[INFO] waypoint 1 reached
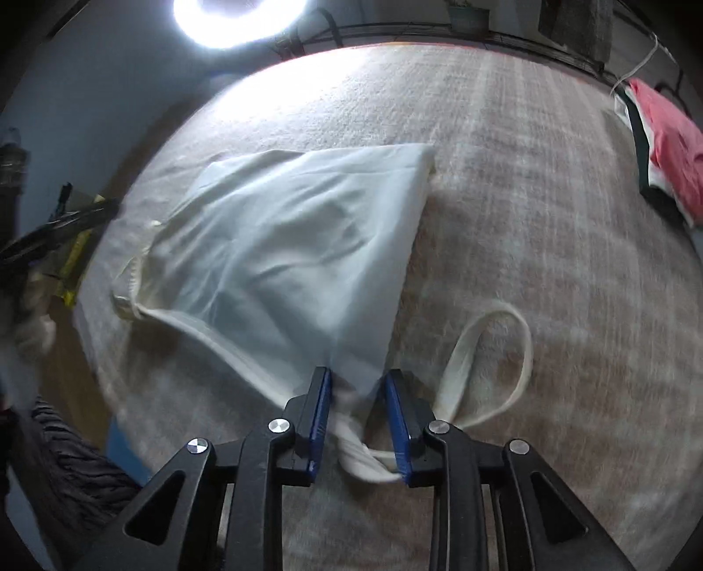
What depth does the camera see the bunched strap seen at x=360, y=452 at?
10.2 cm.

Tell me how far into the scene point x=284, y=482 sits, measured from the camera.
6.4 cm.

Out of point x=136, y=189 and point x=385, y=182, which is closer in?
Point x=385, y=182.

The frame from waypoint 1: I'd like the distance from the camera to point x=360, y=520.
9.6 cm.

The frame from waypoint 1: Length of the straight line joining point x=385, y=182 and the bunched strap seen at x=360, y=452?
13.1 cm.

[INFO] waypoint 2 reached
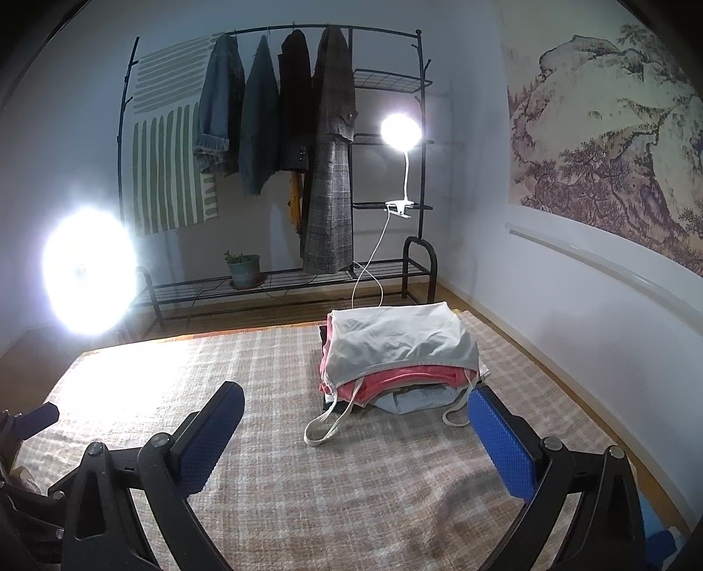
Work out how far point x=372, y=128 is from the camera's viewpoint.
126.1 cm.

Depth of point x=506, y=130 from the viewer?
89.0 cm.

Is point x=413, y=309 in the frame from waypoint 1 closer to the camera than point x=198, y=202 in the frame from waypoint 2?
Yes.

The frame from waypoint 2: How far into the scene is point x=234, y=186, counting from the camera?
127.3 cm.

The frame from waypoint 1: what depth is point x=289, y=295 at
12.6 cm.

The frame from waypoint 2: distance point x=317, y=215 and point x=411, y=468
79.8 cm.

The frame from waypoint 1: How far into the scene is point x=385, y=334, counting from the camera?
11.4 cm.

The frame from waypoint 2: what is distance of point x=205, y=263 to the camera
140.1 cm.

